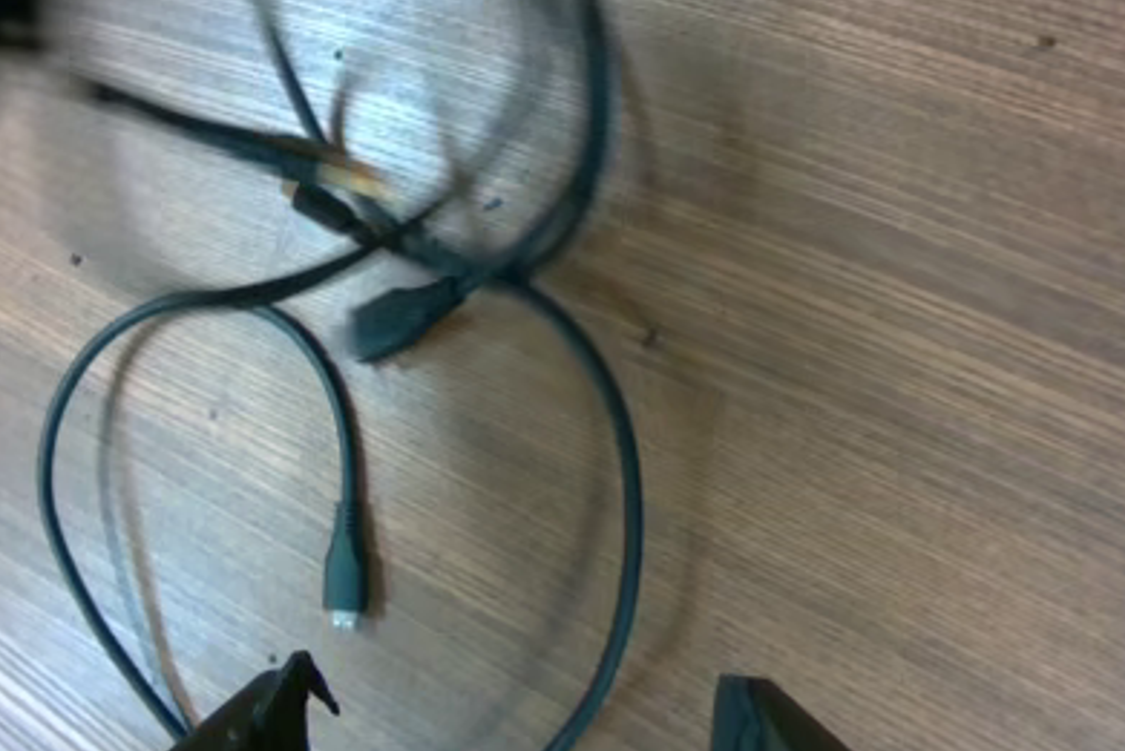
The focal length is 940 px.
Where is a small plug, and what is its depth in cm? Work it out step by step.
Location: (346, 562)
Endpoints: (345, 502), (345, 628)
Apparent size = 628 − 502 = 126 px
Actual size ≈ 4.6 cm
Depth = focal length × actual size / apparent size = 940 × 4.6 / 126 = 34.3 cm
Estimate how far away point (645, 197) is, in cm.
29.9
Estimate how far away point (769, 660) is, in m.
0.29
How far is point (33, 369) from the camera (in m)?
0.39
